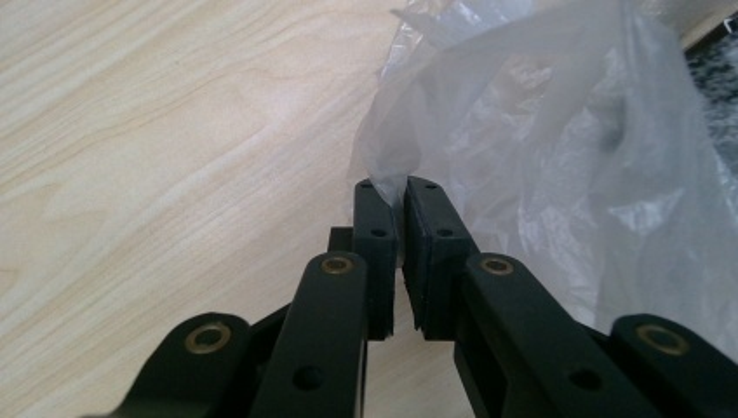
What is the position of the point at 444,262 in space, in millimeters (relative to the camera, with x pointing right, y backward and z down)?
(16, -80, 11)

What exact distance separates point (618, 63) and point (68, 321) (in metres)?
0.210

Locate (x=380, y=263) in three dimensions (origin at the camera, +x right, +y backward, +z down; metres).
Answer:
(0.003, -0.083, 0.012)

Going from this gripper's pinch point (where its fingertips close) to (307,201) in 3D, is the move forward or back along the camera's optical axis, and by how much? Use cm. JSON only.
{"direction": "forward", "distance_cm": 2.6}

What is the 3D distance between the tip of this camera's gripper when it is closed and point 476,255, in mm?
36

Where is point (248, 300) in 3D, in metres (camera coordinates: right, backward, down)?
(-0.043, -0.136, 0.033)

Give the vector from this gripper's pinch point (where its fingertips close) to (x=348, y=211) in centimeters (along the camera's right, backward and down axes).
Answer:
(-1.7, -2.4, -0.5)

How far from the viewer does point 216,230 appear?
14.1 centimetres

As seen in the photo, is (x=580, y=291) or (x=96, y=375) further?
(x=96, y=375)

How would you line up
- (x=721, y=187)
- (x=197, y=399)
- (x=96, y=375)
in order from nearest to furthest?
1. (x=197, y=399)
2. (x=721, y=187)
3. (x=96, y=375)

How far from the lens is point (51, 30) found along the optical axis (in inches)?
6.24

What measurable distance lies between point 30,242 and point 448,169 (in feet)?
0.536

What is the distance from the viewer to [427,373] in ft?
0.417

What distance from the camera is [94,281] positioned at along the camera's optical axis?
0.469 ft

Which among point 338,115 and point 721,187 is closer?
point 721,187

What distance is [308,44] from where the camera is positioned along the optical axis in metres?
0.146

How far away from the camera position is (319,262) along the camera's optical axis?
0.077 meters

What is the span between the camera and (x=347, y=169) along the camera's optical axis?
139mm

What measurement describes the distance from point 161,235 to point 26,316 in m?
0.061

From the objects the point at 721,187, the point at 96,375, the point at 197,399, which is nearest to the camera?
the point at 197,399

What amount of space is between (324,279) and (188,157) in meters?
0.101

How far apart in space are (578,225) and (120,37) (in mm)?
187

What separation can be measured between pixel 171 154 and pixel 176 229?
30mm

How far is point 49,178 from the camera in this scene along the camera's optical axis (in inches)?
5.92

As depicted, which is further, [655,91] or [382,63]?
[382,63]

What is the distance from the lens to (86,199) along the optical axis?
5.81 inches

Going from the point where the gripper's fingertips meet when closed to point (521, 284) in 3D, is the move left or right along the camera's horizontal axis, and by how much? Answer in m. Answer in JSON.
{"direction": "right", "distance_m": 0.018}
